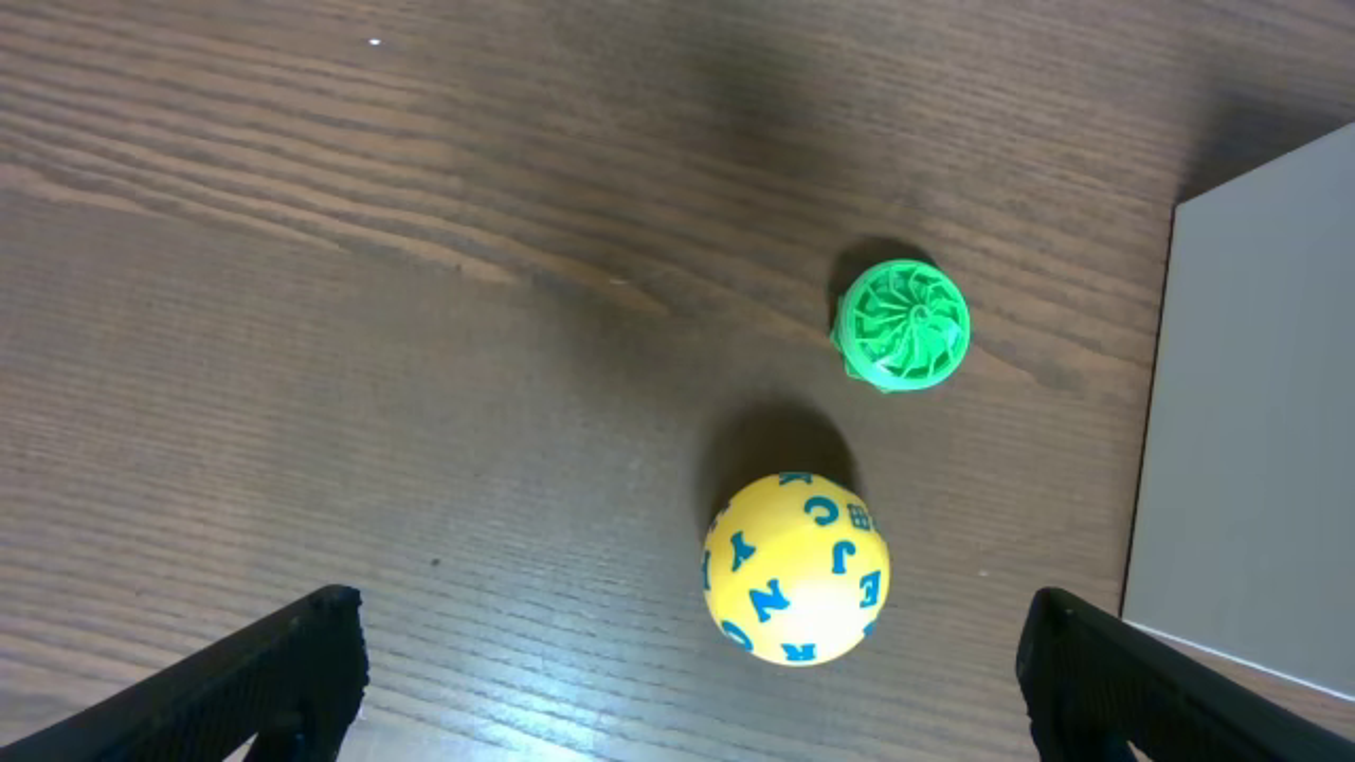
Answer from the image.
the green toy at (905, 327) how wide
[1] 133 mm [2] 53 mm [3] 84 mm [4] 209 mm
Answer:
[2]
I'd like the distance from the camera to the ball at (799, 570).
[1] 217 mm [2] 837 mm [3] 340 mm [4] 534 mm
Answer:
[1]
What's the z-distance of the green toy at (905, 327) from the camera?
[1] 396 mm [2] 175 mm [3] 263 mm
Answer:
[3]
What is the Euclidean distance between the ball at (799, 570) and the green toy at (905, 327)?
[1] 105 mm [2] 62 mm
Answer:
[1]
